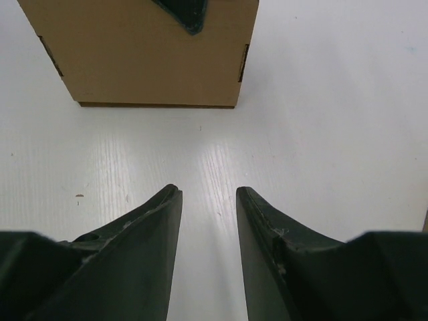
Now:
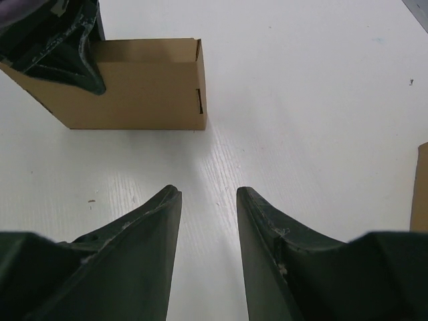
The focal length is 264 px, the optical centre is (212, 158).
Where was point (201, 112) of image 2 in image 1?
moved
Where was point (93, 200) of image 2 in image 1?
[82, 195]
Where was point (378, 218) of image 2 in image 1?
hidden
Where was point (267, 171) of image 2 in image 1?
[276, 182]
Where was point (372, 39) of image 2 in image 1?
[404, 46]
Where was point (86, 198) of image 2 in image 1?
[74, 192]
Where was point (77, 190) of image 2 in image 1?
[64, 182]
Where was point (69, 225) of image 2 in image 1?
[53, 220]
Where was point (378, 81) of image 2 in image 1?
[404, 96]
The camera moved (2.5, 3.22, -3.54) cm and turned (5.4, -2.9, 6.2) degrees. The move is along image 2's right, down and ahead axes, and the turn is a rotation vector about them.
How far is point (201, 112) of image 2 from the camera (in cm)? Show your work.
In image 1: it moved, so can't triangulate
Depth ≈ 32.8 cm
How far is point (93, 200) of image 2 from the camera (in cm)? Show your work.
In image 1: (82, 195)
Lens distortion: small
With the camera's turn undone = (82, 195) rotated by (-5.4, 2.9, -6.2) degrees = (102, 233)
Disparity in y = 233 - 200 = 33 px
Pixels from centre = 233 - 158 = 75 px
Depth = (focal length × move down - pixels from centre × move ahead) / disparity = (264 × 3.22 - 75 × (-3.54)) / 33 = (850.08 - (-265.5)) / 33 = 1115.58 / 33 = 33.8 cm
